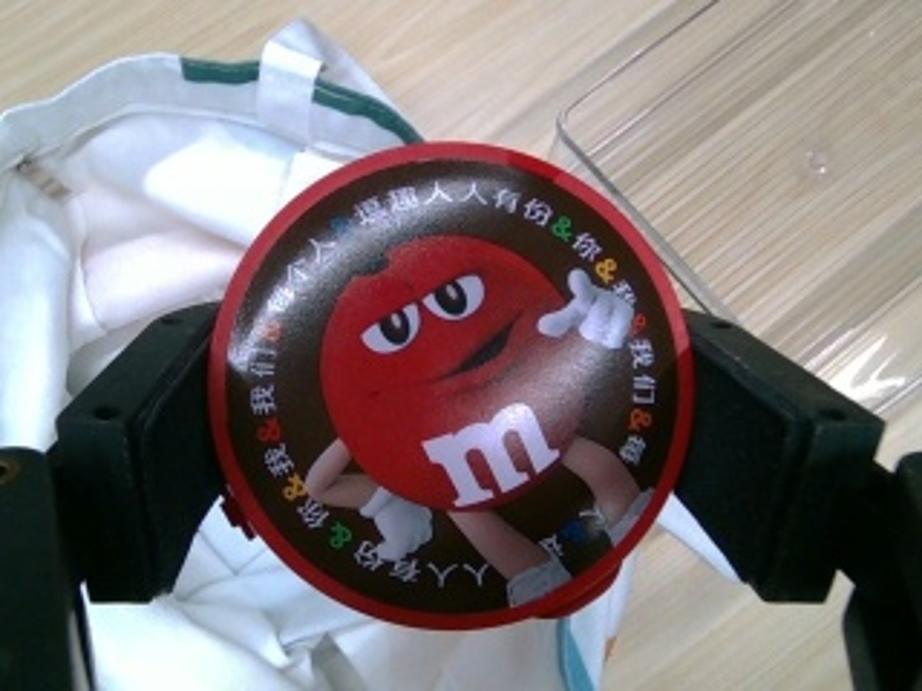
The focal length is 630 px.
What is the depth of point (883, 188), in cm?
31.2
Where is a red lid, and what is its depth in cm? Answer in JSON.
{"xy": [453, 375], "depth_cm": 8.6}
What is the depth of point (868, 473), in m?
0.072
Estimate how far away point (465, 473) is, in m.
0.086
